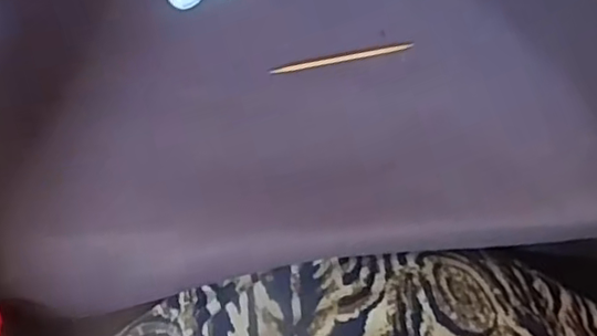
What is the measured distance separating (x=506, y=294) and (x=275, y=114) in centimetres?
11.6

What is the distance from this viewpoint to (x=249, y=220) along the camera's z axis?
24.9cm

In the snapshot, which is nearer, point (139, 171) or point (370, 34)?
point (139, 171)

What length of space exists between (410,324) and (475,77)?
10.5 cm

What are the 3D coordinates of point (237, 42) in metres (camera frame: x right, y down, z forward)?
(-0.026, -0.052, 0.260)

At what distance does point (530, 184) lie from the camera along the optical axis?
273 mm

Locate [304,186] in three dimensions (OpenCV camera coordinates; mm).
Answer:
(2, 7, 255)

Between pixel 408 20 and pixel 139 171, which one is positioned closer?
pixel 139 171

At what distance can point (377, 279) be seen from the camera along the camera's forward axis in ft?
0.85

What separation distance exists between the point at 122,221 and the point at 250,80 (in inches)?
3.00

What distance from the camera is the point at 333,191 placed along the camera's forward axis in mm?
257

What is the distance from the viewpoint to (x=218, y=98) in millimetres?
250

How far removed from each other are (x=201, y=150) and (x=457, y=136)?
0.345 feet

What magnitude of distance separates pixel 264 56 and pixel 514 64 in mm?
104

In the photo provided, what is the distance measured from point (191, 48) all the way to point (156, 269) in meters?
0.09

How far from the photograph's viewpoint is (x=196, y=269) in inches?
9.79

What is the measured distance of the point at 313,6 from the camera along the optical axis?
10.70 inches

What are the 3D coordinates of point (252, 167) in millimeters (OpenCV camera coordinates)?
(-18, 0, 250)

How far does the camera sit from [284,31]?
0.27 m

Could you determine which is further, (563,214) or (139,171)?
(563,214)

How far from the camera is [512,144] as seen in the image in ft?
0.90
